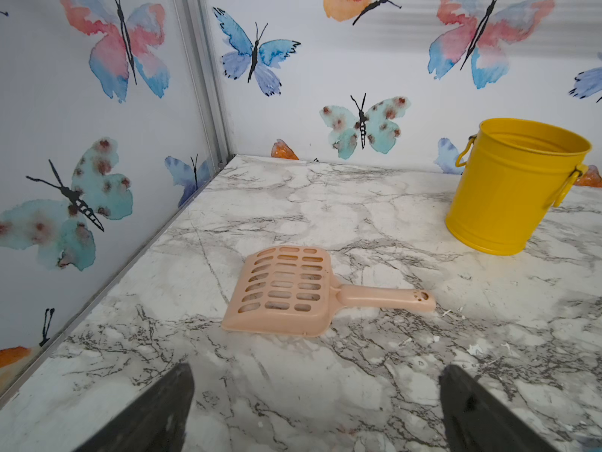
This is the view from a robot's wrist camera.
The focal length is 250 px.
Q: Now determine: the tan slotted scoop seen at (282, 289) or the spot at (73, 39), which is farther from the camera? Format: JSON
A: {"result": "spot at (73, 39)"}
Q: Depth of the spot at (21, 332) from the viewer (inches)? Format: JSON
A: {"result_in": 9.7}
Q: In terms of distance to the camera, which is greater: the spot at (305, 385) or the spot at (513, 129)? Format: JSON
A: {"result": "spot at (513, 129)"}
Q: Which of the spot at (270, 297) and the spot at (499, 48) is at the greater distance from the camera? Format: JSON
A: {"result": "spot at (499, 48)"}
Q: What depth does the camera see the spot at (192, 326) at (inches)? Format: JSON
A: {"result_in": 8.9}
